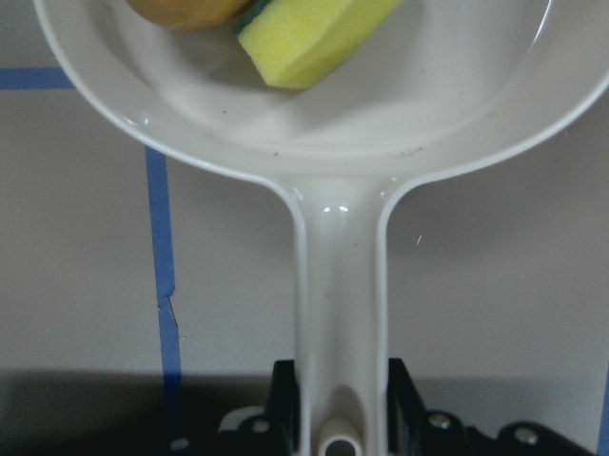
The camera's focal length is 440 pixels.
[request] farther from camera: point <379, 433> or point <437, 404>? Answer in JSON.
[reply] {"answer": "point <437, 404>"}
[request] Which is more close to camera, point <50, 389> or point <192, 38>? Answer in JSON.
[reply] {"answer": "point <192, 38>"}
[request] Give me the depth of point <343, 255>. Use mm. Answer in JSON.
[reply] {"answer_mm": 152}
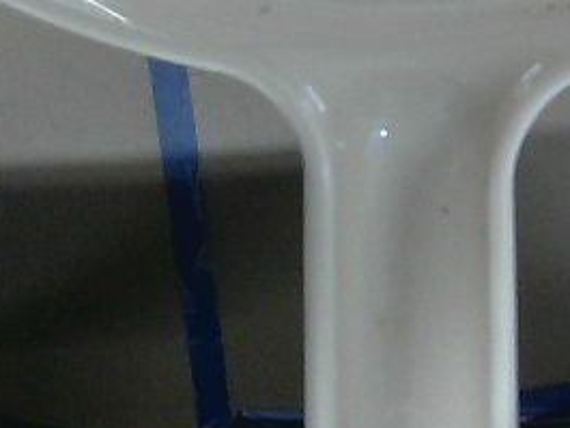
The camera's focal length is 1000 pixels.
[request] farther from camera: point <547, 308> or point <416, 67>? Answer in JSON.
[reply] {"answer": "point <547, 308>"}
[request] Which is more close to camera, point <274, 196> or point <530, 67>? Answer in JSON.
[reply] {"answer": "point <530, 67>"}
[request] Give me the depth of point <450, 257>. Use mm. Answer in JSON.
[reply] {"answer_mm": 145}
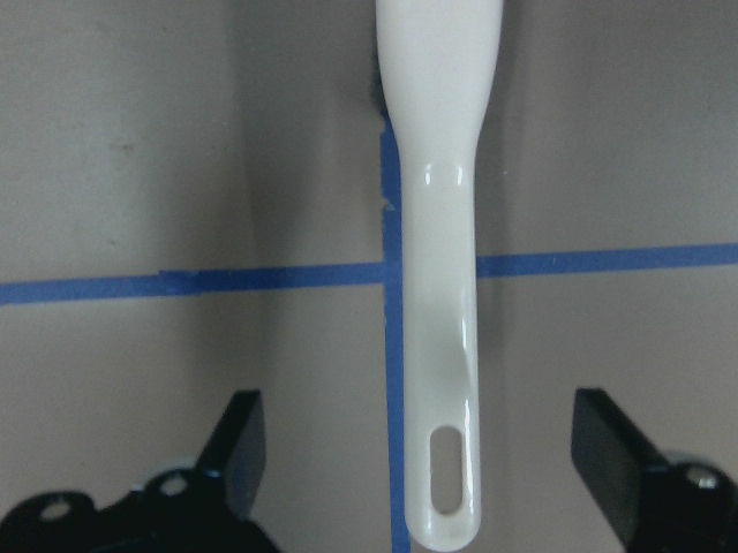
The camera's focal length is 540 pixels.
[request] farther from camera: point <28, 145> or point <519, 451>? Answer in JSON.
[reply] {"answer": "point <519, 451>"}
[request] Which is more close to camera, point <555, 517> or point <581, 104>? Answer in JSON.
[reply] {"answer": "point <581, 104>"}
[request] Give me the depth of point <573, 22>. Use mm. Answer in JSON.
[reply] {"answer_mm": 210}
